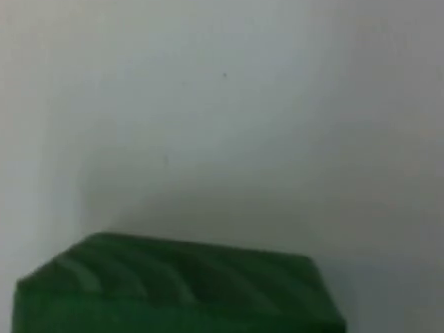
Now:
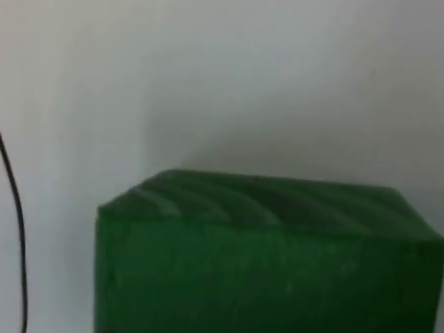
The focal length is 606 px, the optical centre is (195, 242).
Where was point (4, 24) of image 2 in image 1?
out of view
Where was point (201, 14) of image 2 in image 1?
[7, 94]
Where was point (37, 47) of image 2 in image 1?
out of view
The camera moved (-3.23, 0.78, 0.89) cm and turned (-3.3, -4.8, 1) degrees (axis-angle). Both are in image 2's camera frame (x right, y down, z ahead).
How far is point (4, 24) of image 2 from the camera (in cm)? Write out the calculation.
In image 1: out of view, so can't triangulate
Estimated depth ≈ 13.7 cm
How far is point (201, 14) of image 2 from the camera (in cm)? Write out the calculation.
In image 1: (7, 94)
Lens distortion: small
With the camera's turn undone = (7, 94) rotated by (3.3, 4.8, -1) degrees = (56, 63)
Disparity in x = 56 − 201 = -145 px
Pixels from centre = 56 − 195 = -139 px
Depth = (focal length × move right − pixels from centre × move ahead) / disparity = (606 × (-3.23) − (-139) × 0.89) / (-145) = (-1957.38 − (-123.71)) / (-145) = -1833.67 / (-145) = 12.6 cm
